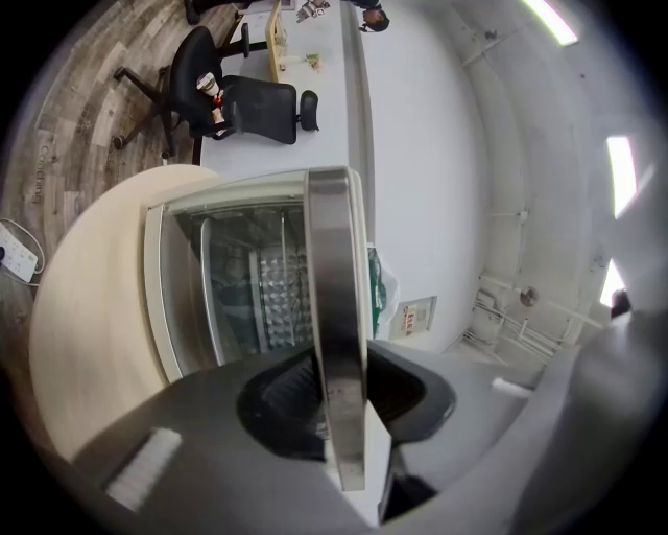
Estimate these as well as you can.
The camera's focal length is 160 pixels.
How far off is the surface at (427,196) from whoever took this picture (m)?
1.166 m

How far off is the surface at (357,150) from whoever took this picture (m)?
1.085 m

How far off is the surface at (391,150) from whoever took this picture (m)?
1.016 m

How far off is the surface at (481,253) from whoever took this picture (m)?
1.488 m

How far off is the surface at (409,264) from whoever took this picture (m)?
1.282 m

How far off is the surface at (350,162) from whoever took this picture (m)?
1.098 m

